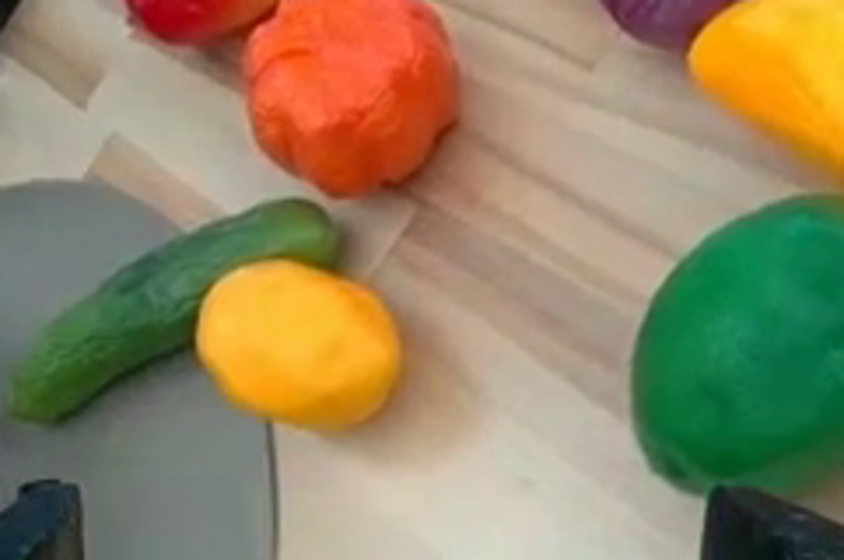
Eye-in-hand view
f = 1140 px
Q: To get the lemon seen at (x=295, y=344) sliding away from the green fruit seen at (x=786, y=344), which side of it do I hit, right or left, camera view?
A. left
B. right
A: B. right
Q: When the orange tomato seen at (x=348, y=75) is pulled away from the green fruit seen at (x=786, y=344), which side of the orange tomato seen at (x=348, y=75) goes last, left or right?
A. left
B. right
A: B. right
Q: Does the green fruit seen at (x=786, y=344) fail to be farther from the camera than the cucumber seen at (x=155, y=302)?
A. yes
B. no
A: A. yes
Q: After rotating the frame by 180°, which direction from the lemon seen at (x=295, y=344), right or left, would you look to find the cucumber seen at (x=155, y=302)?
A. right
B. left
A: A. right
Q: Scanning the photo from the right edge inward, does the cucumber seen at (x=155, y=302) show up earlier than the orange tomato seen at (x=348, y=75)?
A. no
B. yes
A: A. no
